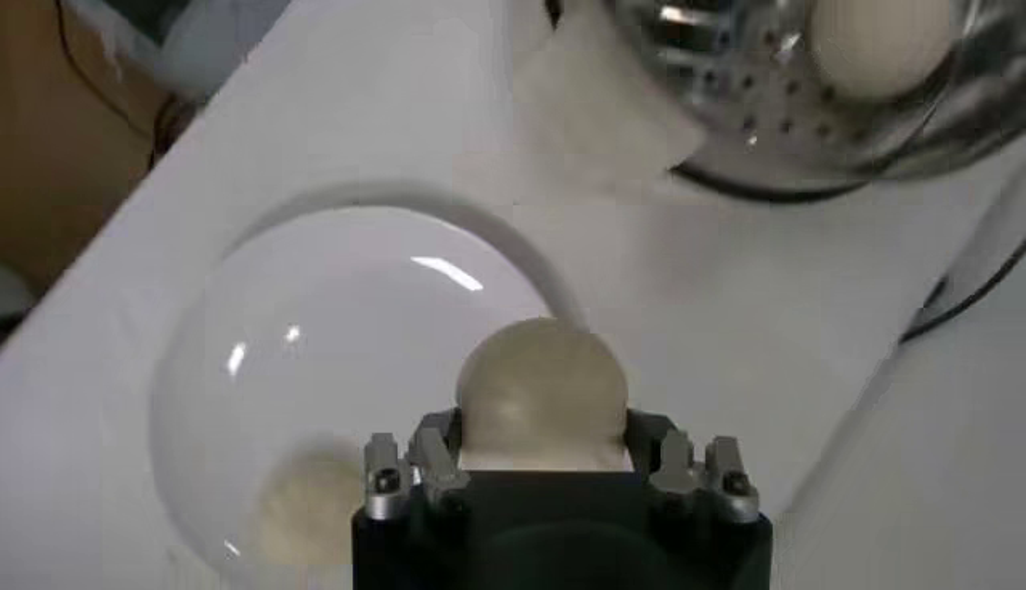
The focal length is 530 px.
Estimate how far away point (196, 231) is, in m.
0.396
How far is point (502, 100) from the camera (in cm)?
42.7
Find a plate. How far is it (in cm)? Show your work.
Position in the image: (337, 323)
Edge pixels: (163, 498), (452, 226)
Apparent size = √((452 - 163)² + (498 - 226)²) = 397 px
True size ≈ 29.5 cm
Distance = focal length · true size / apparent size = 530 · 29.5 / 397 = 39.4 cm
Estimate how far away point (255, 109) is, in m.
0.398
